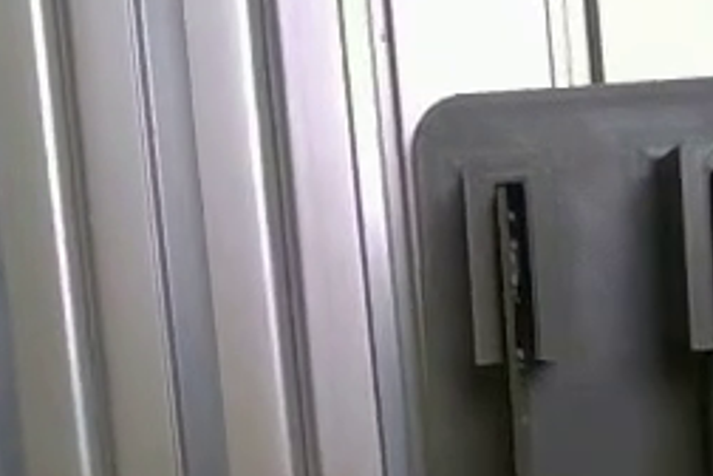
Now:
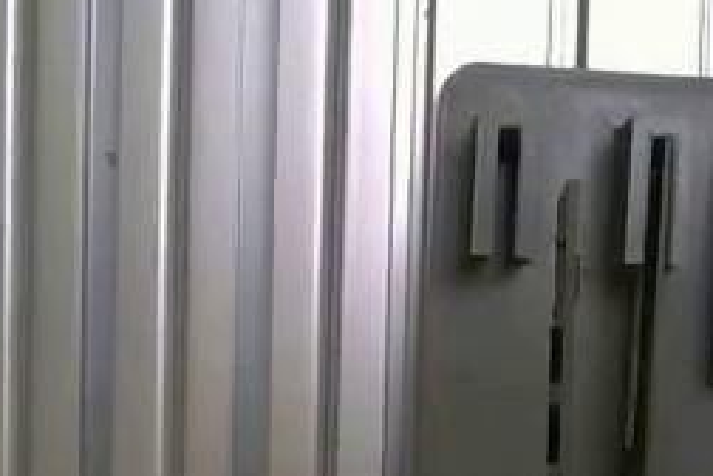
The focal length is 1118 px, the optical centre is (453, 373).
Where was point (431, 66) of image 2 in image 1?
[397, 104]
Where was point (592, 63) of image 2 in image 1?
[611, 67]
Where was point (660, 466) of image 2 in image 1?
out of view
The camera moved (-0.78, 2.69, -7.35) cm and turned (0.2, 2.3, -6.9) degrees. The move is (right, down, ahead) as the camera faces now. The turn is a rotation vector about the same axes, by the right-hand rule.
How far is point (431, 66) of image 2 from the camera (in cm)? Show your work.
In image 1: (397, 104)
Lens distortion: small
With the camera's turn undone = (397, 104) rotated by (-0.2, -2.3, 6.9) degrees = (385, 100)
Disparity in x = 385 - 431 = -46 px
Pixels from centre = 385 - 453 = -68 px
Depth = (focal length × move right - pixels from centre × move ahead) / disparity = (1118 × (-0.78) - (-68) × (-7.35)) / (-46) = (-872.04 - 499.8) / (-46) = -1371.84 / (-46) = 29.8 cm
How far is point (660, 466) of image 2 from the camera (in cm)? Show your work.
In image 1: out of view, so can't triangulate
Depth by eye ≈ 28.6 cm
